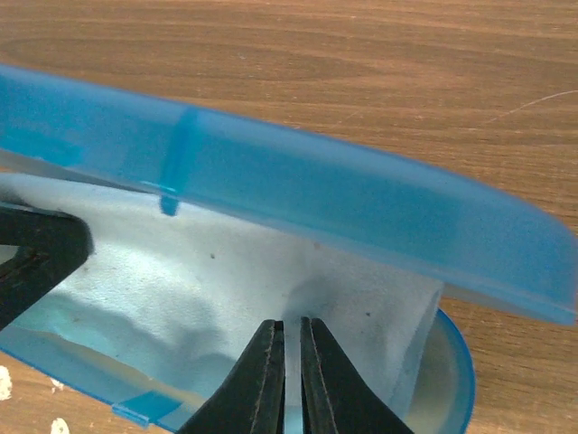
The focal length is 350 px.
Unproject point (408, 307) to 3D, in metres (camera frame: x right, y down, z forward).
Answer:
(0.035, 0.026, 0.104)

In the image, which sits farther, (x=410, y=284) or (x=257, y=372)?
(x=410, y=284)

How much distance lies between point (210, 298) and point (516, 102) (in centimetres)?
11.7

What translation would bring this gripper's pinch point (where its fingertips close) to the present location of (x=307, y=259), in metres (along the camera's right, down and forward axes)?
(0.005, -0.020, 0.015)

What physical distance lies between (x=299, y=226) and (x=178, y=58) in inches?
3.33

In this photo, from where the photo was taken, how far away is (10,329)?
0.130 meters

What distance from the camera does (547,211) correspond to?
0.106 m

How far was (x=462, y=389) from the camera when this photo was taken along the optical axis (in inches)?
4.09

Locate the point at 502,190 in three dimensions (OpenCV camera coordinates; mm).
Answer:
(66, -9, 108)

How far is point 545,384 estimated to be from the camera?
10.1 centimetres

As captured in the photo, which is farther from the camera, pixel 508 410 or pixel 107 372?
pixel 107 372

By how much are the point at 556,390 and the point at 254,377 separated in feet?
0.305

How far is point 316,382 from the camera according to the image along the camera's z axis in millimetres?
66

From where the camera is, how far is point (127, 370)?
126mm

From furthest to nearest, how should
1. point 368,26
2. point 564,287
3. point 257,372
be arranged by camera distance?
1. point 368,26
2. point 564,287
3. point 257,372

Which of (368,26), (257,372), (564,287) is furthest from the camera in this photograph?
(368,26)

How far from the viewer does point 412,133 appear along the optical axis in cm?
11.5

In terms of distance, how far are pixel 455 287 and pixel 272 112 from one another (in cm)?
8.2

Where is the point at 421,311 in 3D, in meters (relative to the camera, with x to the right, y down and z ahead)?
(0.038, 0.027, 0.103)

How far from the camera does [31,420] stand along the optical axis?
132 millimetres

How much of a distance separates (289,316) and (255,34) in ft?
0.332

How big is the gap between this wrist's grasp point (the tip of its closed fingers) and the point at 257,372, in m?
0.031

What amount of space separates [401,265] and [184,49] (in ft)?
0.367

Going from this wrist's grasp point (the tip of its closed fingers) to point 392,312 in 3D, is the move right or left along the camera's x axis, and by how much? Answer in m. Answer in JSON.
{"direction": "right", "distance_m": 0.030}

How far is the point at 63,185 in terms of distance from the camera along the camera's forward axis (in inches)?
4.85

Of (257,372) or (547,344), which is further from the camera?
(547,344)

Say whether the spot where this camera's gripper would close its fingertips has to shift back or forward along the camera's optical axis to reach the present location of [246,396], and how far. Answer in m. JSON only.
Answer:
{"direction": "back", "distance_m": 0.037}
